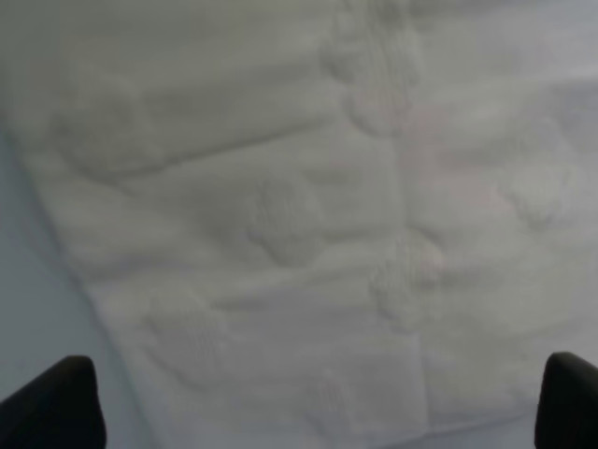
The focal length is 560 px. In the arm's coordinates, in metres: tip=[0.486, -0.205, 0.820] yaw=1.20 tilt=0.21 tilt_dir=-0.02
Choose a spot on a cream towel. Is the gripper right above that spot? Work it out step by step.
Cream towel: pixel (299, 215)
Going straight down, the gripper lands at: (292, 183)
Offset right in the picture ≈ 0.002 m
Offset up in the picture ≈ -0.012 m
Picture right, in the arm's axes = (cos(yaw), sin(yaw)) = (cos(1.20), sin(1.20)) = (0.362, 0.932)
Picture up, in the arm's axes = (-sin(yaw), cos(yaw)) = (-0.932, 0.362)
Move = offset right * picture right + offset up * picture up = 0.002 * (0.362, 0.932) + (-0.012) * (-0.932, 0.362) = (0.012, -0.002) m
New position = tip + move = (0.486, -0.205) + (0.012, -0.002) = (0.498, -0.207) m
Distance to move = sqrt(0.012^2 + (-0.002)^2) = 0.012 m
Lined up (within 0.02 m)? 0.012 < 0.02, so yes
